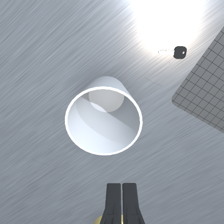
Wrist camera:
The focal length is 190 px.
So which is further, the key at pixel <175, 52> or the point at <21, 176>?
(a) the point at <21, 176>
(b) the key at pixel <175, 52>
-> a
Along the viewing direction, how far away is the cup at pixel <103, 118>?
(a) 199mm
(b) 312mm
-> b
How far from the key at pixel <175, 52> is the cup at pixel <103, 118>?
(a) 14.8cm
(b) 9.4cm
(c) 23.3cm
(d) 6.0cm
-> a
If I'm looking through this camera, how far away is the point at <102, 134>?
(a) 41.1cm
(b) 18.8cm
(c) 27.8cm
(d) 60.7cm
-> c
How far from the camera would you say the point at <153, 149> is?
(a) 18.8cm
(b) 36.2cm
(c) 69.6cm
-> b
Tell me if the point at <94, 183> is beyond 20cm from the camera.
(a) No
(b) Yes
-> b
